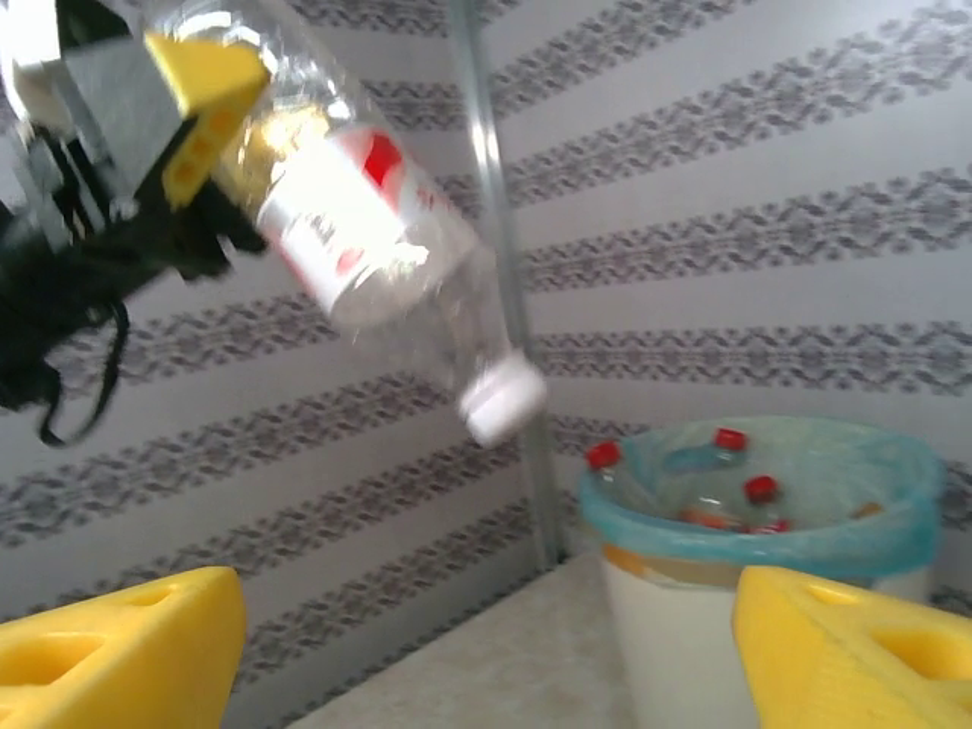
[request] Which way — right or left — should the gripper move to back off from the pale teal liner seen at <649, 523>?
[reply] left
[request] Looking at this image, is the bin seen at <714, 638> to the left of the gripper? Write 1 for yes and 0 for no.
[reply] 0
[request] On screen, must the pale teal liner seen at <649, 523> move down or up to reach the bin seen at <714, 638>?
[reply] down
